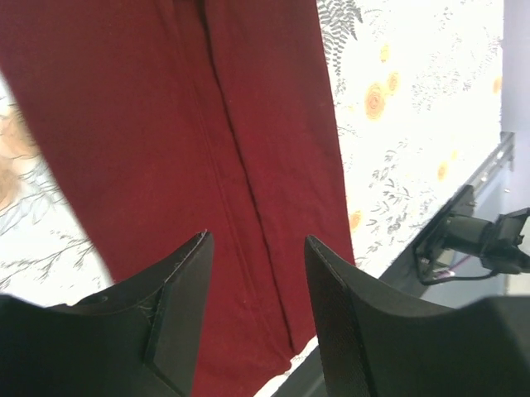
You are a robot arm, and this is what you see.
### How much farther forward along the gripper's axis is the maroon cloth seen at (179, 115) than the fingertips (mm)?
114 mm

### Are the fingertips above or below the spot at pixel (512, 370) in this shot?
above

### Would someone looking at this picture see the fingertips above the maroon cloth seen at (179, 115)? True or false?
false

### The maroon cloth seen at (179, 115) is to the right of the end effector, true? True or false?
false

